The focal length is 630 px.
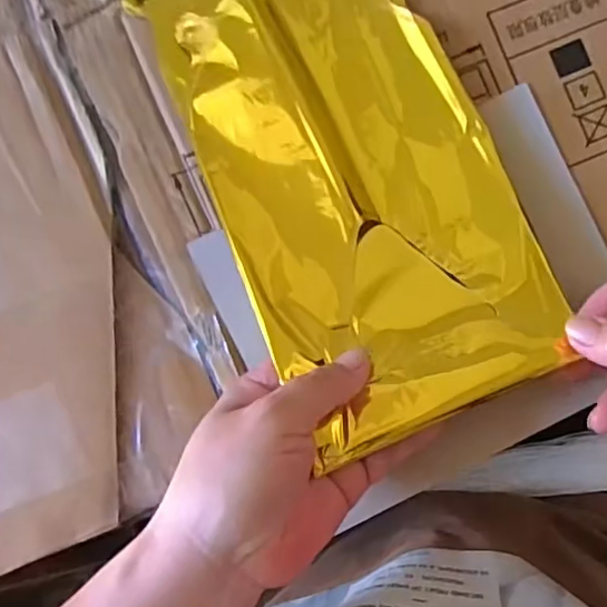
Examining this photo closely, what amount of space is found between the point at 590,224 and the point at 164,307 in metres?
0.223

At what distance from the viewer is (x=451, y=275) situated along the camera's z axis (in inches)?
11.77

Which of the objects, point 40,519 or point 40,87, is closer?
point 40,519

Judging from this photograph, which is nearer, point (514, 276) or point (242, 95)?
point (514, 276)

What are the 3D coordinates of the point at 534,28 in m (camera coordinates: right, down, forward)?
(0.123, -0.142, 0.338)

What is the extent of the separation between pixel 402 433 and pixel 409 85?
173 millimetres

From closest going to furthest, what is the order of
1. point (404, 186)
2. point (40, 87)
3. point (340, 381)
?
point (340, 381)
point (404, 186)
point (40, 87)

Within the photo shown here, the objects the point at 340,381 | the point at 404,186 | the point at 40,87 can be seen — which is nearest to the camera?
the point at 340,381

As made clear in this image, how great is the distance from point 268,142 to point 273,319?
0.087m

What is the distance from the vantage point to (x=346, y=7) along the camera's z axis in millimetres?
343

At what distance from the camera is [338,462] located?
27.4 cm

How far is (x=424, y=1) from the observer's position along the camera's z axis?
0.347 metres

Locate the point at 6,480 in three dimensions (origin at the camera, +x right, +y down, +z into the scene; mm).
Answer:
(-142, 90, 336)

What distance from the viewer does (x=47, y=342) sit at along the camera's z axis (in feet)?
1.123

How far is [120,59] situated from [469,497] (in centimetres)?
34.6

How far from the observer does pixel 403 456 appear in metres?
0.284

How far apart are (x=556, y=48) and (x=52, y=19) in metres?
0.258

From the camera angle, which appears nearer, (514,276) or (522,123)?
(514,276)

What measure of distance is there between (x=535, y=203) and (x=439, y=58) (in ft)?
0.280

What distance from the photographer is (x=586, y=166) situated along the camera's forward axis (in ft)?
1.054

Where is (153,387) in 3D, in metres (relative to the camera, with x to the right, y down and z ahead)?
(-0.073, 0.045, 0.338)

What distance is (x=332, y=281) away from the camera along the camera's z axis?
30.3cm

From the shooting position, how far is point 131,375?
0.338m
